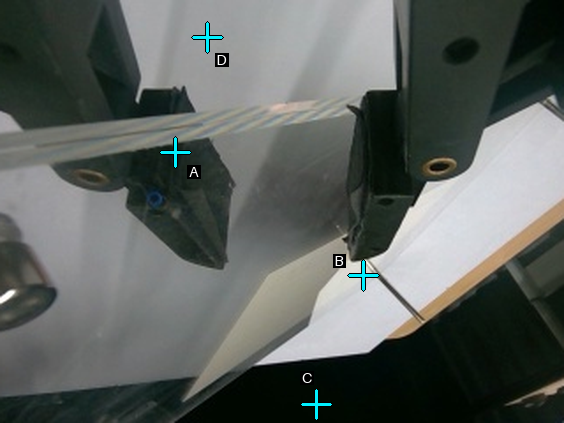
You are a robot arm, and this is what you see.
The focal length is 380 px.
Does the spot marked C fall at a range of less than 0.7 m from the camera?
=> No.
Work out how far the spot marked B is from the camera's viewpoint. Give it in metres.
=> About 0.407 m from the camera.
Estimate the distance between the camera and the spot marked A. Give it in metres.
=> It's about 0.081 m away.
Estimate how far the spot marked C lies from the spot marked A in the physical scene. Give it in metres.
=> Just about 1.139 m.
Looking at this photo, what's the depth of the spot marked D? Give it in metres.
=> Estimated at 0.178 m.
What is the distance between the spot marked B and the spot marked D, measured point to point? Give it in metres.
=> ~0.300 m
